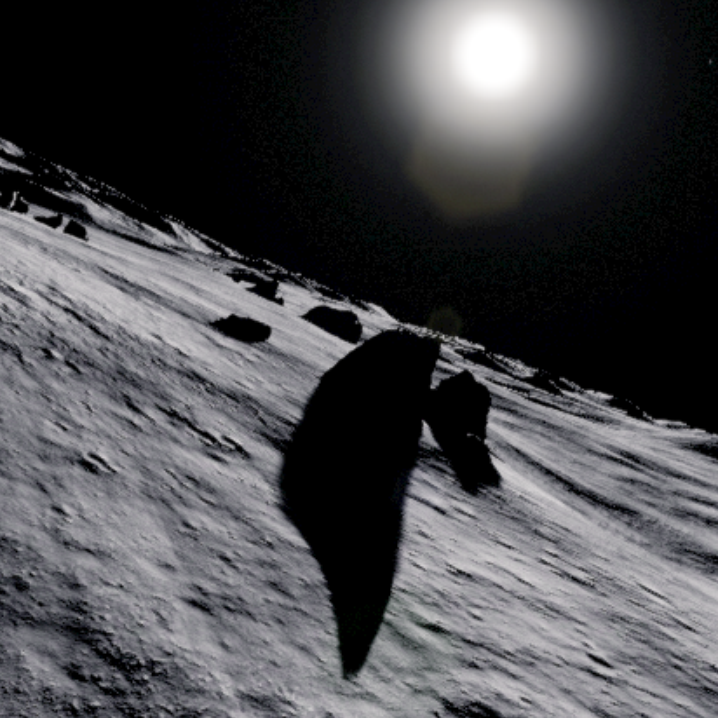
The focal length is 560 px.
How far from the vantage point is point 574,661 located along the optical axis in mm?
14567

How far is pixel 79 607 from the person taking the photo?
987 centimetres

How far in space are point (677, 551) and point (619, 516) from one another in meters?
8.48

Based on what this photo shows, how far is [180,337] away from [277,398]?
6507 millimetres

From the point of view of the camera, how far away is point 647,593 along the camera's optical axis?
913 inches

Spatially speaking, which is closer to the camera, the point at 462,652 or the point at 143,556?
the point at 143,556

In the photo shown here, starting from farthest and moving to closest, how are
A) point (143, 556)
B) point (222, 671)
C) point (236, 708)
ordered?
point (143, 556) > point (222, 671) > point (236, 708)

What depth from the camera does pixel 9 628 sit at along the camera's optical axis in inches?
352

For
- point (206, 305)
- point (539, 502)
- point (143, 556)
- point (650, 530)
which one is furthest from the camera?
point (650, 530)

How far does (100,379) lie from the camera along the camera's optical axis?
19727 millimetres

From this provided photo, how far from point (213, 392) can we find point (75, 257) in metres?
23.4

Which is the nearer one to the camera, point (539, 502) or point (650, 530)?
point (539, 502)

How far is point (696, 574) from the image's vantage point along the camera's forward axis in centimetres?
5904

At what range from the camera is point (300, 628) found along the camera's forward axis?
1175 cm

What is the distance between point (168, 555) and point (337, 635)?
404 cm

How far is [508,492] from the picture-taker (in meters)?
32.1

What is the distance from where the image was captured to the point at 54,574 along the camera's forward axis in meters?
10.3

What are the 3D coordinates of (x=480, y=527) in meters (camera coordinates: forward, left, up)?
(23.12, -5.32, -7.36)

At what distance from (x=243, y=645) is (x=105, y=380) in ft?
39.2

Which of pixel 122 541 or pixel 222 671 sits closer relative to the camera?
pixel 222 671

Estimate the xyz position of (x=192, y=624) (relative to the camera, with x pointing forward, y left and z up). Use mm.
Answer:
(10650, 3046, -5056)

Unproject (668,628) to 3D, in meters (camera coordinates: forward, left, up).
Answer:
(19.64, -12.11, -10.58)

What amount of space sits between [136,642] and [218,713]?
187 cm
